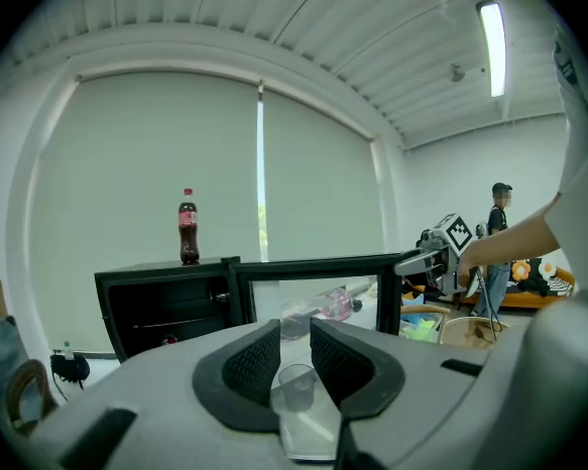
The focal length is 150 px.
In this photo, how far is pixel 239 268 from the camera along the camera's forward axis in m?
0.336

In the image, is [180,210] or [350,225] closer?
[180,210]

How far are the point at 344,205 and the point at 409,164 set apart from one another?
7.026 feet

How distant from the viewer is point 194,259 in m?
0.432

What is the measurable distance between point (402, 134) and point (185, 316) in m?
3.765

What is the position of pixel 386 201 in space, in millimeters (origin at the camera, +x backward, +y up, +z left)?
(-1946, 485, -1297)

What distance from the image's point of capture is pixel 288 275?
0.336 meters

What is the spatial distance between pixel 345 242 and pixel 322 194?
540 mm

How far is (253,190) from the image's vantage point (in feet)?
3.408

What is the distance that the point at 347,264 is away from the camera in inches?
12.18

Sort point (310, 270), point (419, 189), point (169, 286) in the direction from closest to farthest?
point (310, 270), point (169, 286), point (419, 189)

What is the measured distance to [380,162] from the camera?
197.0cm

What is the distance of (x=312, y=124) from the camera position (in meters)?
1.394

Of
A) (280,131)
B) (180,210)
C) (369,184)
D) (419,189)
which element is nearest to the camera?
(180,210)

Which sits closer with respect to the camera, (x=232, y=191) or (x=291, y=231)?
(x=232, y=191)

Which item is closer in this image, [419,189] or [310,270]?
[310,270]

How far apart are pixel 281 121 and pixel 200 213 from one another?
1059mm

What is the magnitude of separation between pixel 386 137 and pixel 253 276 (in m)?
2.796

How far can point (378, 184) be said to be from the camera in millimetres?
2012

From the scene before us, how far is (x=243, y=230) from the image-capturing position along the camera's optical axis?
38.82 inches

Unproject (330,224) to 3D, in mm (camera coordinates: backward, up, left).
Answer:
(-1409, 101, -340)

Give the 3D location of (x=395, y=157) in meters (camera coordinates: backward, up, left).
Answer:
(-2.084, 1.264, -1.640)

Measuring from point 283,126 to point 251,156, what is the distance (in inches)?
18.75
